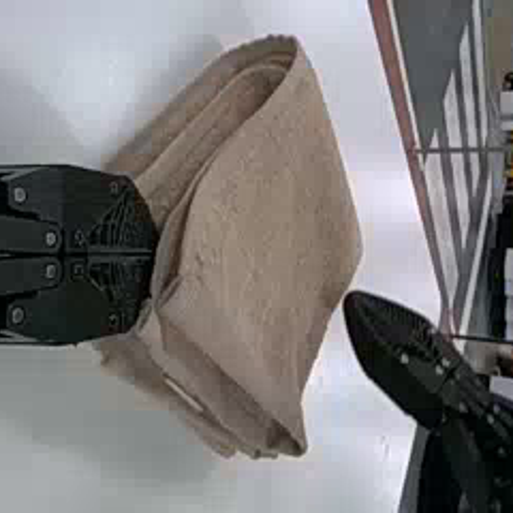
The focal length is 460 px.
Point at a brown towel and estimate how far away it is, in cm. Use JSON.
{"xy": [234, 163], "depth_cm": 22.0}
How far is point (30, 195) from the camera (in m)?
0.132
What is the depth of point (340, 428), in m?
0.485
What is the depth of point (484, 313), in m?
7.693
